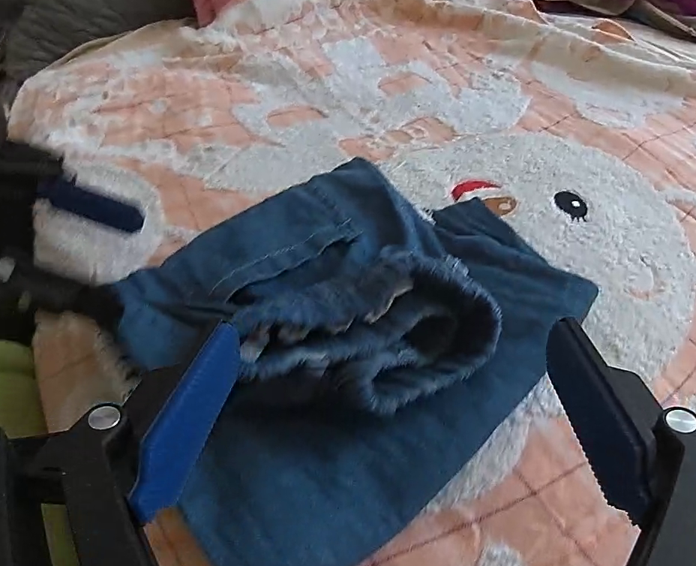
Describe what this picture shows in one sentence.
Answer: A crumpled garment with an elastic waistband lies on a soft patterned blanket with a cartoon face, with gripper jaws in the foreground and another gripper holding the cloth at the left.
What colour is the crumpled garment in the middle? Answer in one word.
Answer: Blue
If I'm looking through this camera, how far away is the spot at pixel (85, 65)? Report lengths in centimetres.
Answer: 51.7 cm.
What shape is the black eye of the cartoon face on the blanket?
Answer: A rounded oval
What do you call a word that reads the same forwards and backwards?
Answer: A word that reads the same in both directions is called a palindrome.
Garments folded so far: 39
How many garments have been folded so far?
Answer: So far, 39 garments have been folded.
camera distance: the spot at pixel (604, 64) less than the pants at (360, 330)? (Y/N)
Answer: N.
